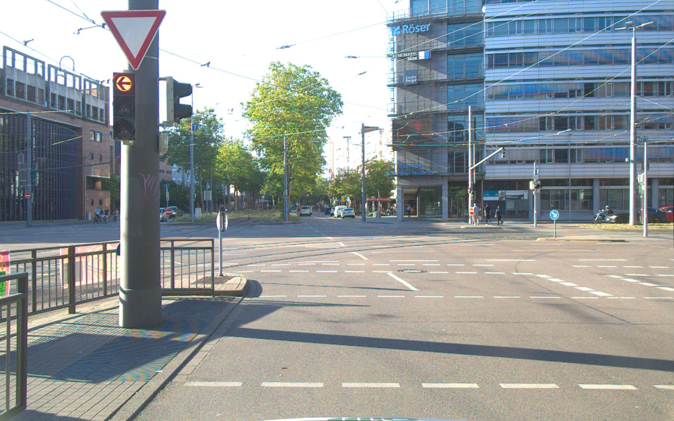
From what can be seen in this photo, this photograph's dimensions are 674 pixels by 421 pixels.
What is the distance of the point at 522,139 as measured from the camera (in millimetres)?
59834

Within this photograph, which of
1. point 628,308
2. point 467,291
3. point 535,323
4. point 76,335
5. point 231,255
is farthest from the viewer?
point 231,255

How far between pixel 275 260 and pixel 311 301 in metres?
8.09

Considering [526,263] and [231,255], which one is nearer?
[526,263]

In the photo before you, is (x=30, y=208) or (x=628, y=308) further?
(x=30, y=208)

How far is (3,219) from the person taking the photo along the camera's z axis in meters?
64.6

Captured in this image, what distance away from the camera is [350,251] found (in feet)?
68.6

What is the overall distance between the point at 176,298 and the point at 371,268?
621 centimetres

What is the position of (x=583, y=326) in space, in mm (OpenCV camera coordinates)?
(3224, 1522, 7594)

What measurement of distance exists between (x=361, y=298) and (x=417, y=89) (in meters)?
55.4

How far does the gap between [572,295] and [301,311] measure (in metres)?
5.15

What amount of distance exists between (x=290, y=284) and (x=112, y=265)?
3.60 meters

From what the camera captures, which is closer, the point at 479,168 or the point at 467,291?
the point at 467,291

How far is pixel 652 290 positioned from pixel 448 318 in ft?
17.8

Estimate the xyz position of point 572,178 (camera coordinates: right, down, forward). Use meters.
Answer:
(24.62, -2.87, 60.58)

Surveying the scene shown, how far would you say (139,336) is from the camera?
22.2 feet

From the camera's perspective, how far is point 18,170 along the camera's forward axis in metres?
65.5

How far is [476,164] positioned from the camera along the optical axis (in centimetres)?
5622

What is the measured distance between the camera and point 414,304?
30.2 feet

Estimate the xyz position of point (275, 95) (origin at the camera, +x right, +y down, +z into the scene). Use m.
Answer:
(-7.96, -12.49, 66.83)

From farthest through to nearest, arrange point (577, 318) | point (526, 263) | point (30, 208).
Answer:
1. point (30, 208)
2. point (526, 263)
3. point (577, 318)

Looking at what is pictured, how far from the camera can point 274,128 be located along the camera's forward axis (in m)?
71.6

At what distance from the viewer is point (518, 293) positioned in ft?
34.4
